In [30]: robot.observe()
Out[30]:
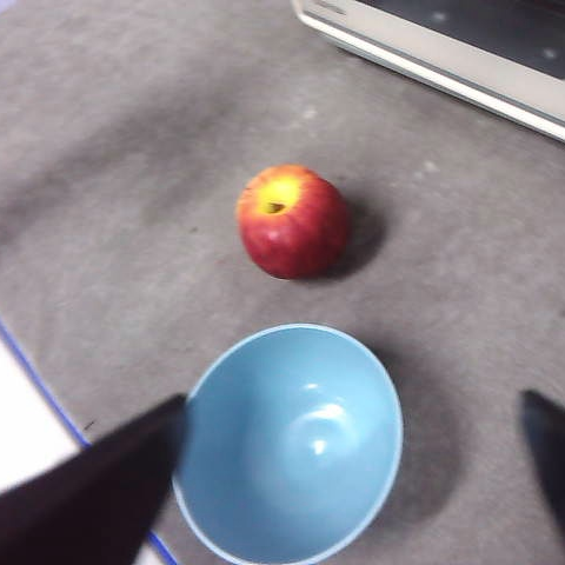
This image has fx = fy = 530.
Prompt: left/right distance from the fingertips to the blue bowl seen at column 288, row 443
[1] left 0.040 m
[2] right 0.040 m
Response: [1]

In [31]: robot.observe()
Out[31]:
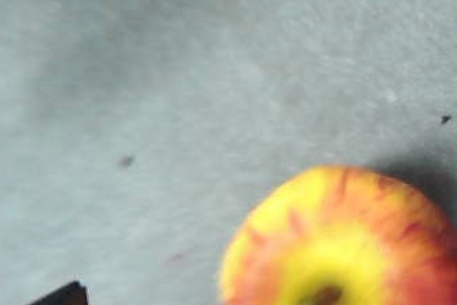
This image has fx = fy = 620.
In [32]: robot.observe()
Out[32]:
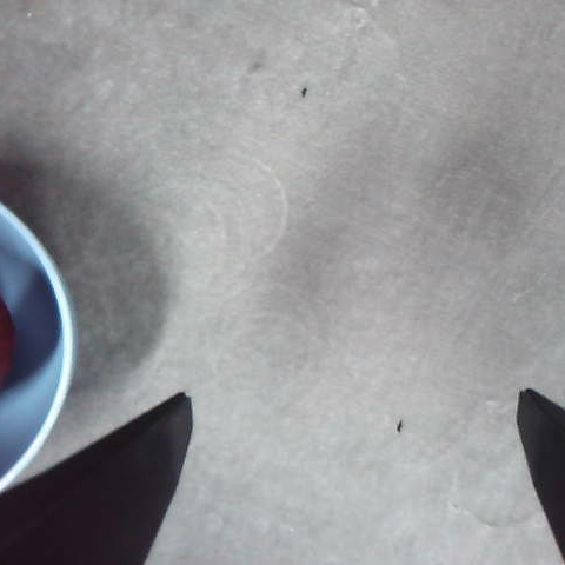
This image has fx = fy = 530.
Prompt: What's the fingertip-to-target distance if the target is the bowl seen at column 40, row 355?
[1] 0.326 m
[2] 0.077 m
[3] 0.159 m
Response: [3]

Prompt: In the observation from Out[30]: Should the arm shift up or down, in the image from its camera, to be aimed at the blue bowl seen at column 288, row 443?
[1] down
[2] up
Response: [1]

